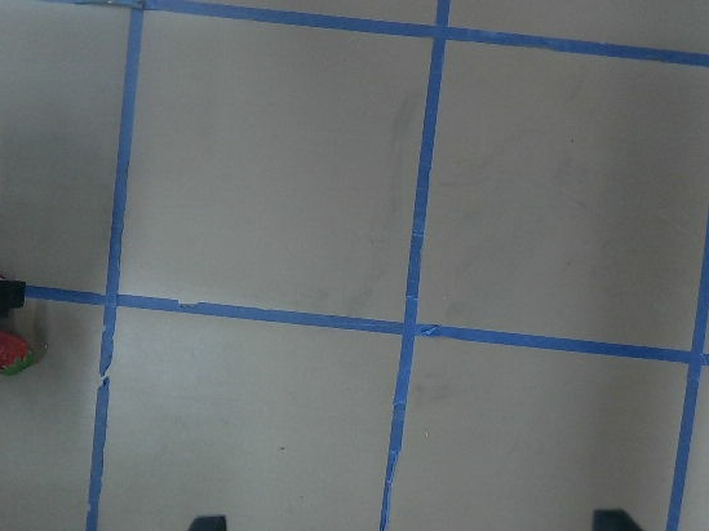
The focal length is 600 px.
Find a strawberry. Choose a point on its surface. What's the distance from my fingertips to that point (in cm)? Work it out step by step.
Where the fingertips would meet: at (406, 528), depth ≈ 16.0 cm
Strawberry: at (7, 352), depth ≈ 46.1 cm
Forward = object depth - fingertip depth = 46.1 - 16.0 = 30.1 cm
Right of the fingertips ≈ -28.4 cm
Down from the fingertips ≈ -2.7 cm
Straight-line distance = sqrt(forward^2 + right^2 + down^2) = sqrt(30.1^2 + (-28.4)^2 + (-2.7)^2) = 41.5 cm
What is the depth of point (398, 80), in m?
0.474
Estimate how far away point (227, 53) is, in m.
0.474
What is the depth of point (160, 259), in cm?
48.4
